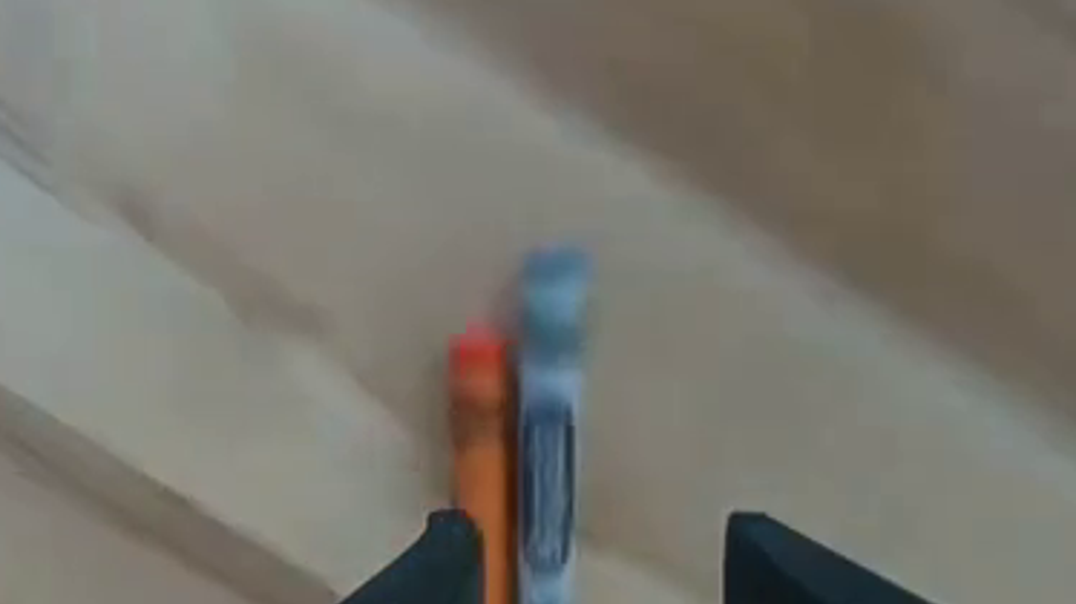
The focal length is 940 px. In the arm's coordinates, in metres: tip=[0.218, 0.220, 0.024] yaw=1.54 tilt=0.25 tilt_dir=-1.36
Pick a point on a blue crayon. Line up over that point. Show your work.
Blue crayon: pixel (553, 289)
Spot straight below the gripper: (654, 426)
Gap right in the picture ≈ -0.015 m
Gap up in the picture ≈ 0.022 m
Picture right, in the arm's axes = (cos(yaw), sin(yaw)) = (cos(1.54), sin(1.54)) = (0.031, 1.000)
Picture up, in the arm's axes = (-sin(yaw), cos(yaw)) = (-1.000, 0.031)
Move = gap right * picture right + gap up * picture up = -0.015 * (0.031, 1.000) + 0.022 * (-1.000, 0.031) = (-0.022, -0.014) m
Target = tip + move = (0.218, 0.220) + (-0.022, -0.014) = (0.196, 0.206) m
Length of the move = sqrt((-0.022)^2 + (-0.014)^2) = 0.026 m
Lined up before the move (within 0.02 m)? 0.026 >= 0.02, so no
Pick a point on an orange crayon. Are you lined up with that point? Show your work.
Orange crayon: pixel (476, 349)
Spot straight below the gripper: (654, 426)
Gap right in the picture ≈ -0.026 m
Gap up in the picture ≈ 0.011 m
Picture right, in the arm's axes = (cos(yaw), sin(yaw)) = (cos(1.54), sin(1.54)) = (0.031, 1.000)
Picture up, in the arm's axes = (-sin(yaw), cos(yaw)) = (-1.000, 0.031)
Move = gap right * picture right + gap up * picture up = -0.026 * (0.031, 1.000) + 0.011 * (-1.000, 0.031) = (-0.012, -0.026) m
Target = tip + move = (0.218, 0.220) + (-0.012, -0.026) = (0.206, 0.194) m
Length of the move = sqrt((-0.012)^2 + (-0.026)^2) = 0.029 m
Lined up (within 0.02 m)? 0.029 >= 0.02, so no
